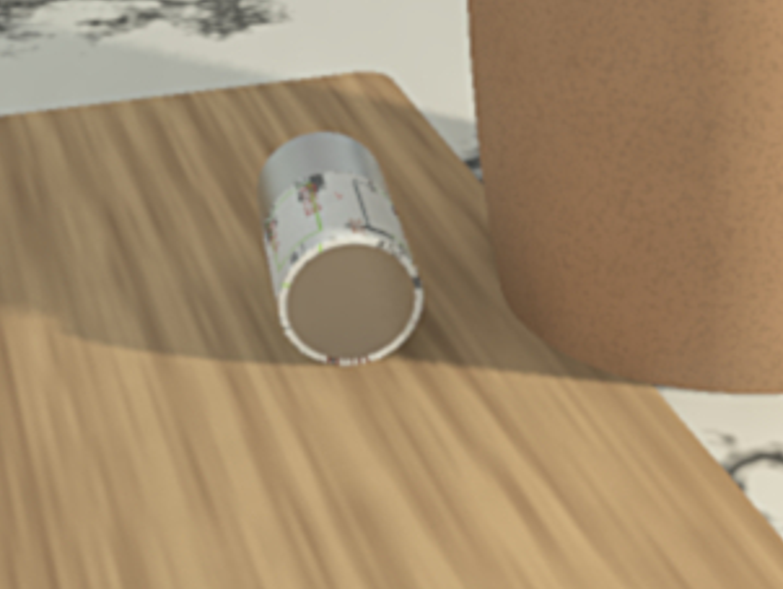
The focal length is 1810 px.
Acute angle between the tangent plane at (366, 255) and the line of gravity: 1°
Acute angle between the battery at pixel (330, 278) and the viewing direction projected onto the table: 8°
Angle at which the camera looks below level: 28°
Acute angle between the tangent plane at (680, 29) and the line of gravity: 2°
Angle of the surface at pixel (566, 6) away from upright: 2°
